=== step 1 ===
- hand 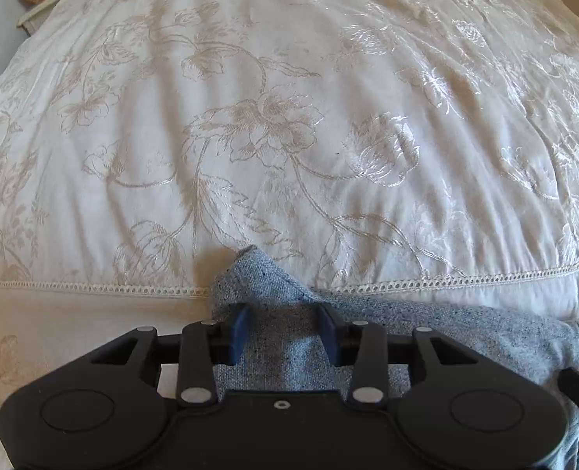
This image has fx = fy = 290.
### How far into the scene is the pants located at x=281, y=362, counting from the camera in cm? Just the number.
13.9

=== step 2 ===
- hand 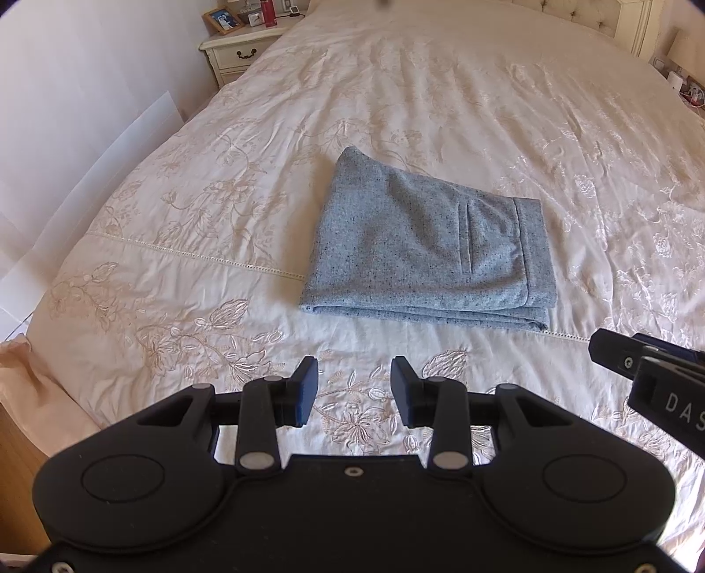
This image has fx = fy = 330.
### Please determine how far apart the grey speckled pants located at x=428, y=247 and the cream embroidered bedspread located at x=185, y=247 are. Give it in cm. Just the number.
35.3

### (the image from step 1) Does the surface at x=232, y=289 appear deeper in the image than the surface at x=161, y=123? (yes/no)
no

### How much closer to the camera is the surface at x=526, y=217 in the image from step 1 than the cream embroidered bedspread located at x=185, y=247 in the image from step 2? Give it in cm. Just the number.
26.7

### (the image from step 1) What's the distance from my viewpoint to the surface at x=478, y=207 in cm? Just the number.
18.7

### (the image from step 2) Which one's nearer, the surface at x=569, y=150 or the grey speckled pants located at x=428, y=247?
grey speckled pants located at x=428, y=247

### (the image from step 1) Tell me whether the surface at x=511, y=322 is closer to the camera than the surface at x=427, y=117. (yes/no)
yes

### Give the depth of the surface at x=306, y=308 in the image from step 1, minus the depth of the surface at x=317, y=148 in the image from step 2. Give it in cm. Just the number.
-39.3

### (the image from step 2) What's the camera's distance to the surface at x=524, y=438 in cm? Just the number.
6.3

